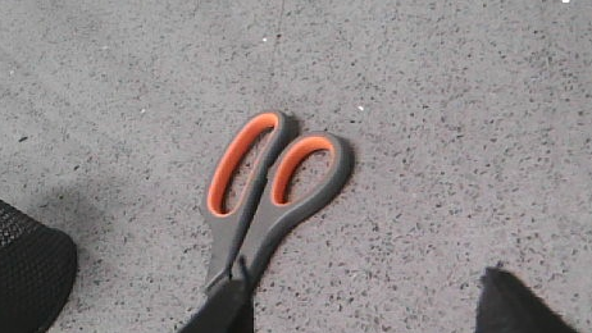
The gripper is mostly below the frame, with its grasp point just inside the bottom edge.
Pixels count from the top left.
How much distance separates the camera from the scissors at [267, 186]? Answer in a sentence.
The estimated depth of the scissors at [267, 186] from the camera is 12.6 inches.

What's the sideways correction so the jaws line up with the scissors at [267, 186]? Answer in a sentence.
The side offset from the fingertips to the scissors at [267, 186] works out to 2.0 inches left.

